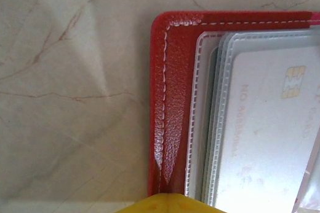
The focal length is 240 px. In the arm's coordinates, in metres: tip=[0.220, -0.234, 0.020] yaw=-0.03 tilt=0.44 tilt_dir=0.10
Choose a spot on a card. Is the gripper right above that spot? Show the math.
Card: pixel (274, 133)
Spot straight below the gripper: (163, 198)
Error right in the picture ~ 0.040 m
Error up in the picture ~ 0.027 m
Picture right, in the arm's axes = (cos(yaw), sin(yaw)) = (cos(-0.03), sin(-0.03)) = (1.000, -0.030)
Picture up, in the arm's axes = (-sin(yaw), cos(yaw)) = (0.030, 1.000)
Move = error right * picture right + error up * picture up = 0.040 * (1.000, -0.030) + 0.027 * (0.030, 1.000) = (0.041, 0.026) m
Target = tip + move = (0.220, -0.234) + (0.041, 0.026) = (0.261, -0.208) m
Distance to move = sqrt(0.041**2 + 0.026**2) = 0.049 m
Lined up (within 0.02 m)? 0.049 >= 0.02, so no
